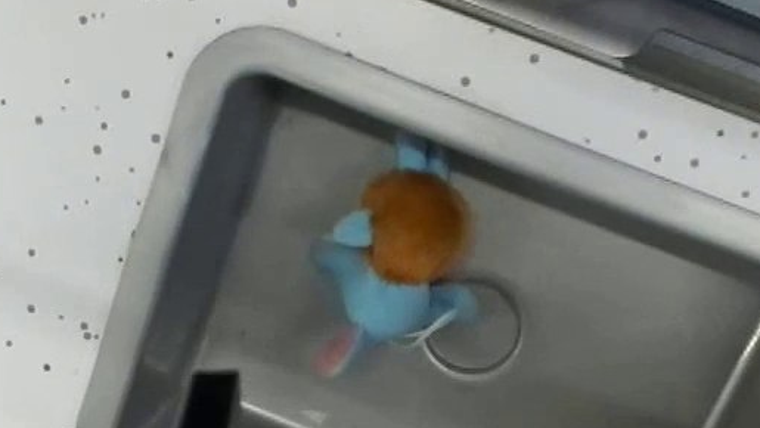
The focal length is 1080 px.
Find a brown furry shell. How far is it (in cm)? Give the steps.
Position in the image: (412, 201)
Opposite edges: (409, 172), (425, 282)
Span in pixels = sqrt((425 - 409)^2 + (282 - 172)^2) = 111 px
Actual span ≈ 4.4 cm
Distance = focal length * actual span / span in pixels = 1080 * 4.4 / 111 = 42.8 cm
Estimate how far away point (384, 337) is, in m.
0.444
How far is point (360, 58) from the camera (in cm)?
35.8
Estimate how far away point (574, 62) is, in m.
0.347
